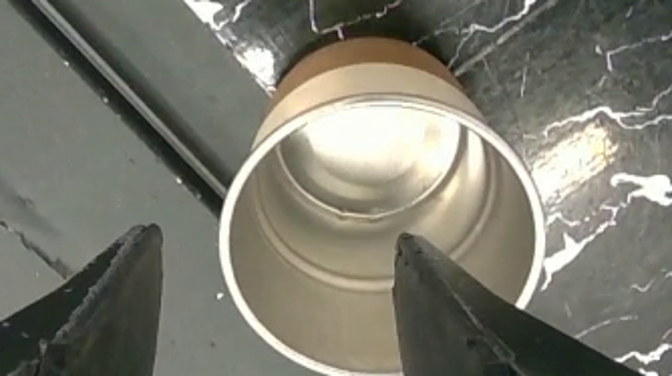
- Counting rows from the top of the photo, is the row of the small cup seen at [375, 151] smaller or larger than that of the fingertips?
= smaller
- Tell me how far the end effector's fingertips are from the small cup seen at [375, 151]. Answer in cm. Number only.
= 12.6
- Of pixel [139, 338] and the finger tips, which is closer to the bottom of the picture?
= pixel [139, 338]
